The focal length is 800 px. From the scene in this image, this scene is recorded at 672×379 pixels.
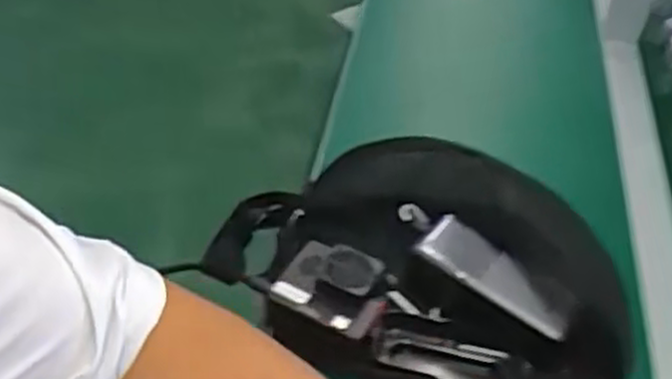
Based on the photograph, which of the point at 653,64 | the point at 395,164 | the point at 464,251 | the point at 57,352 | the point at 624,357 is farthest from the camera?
the point at 653,64

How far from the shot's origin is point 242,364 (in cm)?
40.5

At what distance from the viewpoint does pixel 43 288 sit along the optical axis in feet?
1.171

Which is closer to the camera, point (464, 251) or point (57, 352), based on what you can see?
point (57, 352)

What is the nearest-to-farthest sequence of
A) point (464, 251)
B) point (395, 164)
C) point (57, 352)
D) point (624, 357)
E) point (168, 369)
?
1. point (57, 352)
2. point (168, 369)
3. point (624, 357)
4. point (464, 251)
5. point (395, 164)

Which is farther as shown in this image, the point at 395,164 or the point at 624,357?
the point at 395,164

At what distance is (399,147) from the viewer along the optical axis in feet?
2.284

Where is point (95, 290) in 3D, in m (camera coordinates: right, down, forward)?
(-0.112, 0.047, 0.378)

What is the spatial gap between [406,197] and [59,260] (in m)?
0.357

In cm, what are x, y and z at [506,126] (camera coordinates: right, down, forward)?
(35.2, -13.0, 162.1)

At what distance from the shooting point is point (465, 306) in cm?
61.4

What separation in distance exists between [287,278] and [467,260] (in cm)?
14.1

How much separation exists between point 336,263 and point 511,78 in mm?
1029

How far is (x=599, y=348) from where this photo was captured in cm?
56.8

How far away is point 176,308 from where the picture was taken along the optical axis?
1.395 feet

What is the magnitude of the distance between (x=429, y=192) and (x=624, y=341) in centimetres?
19.5

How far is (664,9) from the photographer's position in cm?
110.1

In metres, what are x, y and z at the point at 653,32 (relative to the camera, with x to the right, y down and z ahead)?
(0.408, -0.201, 1.001)

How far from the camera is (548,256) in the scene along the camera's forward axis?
0.610 metres

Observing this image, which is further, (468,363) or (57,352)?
(468,363)

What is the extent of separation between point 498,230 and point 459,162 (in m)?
0.077

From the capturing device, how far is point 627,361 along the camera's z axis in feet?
1.838

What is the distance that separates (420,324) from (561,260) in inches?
4.64
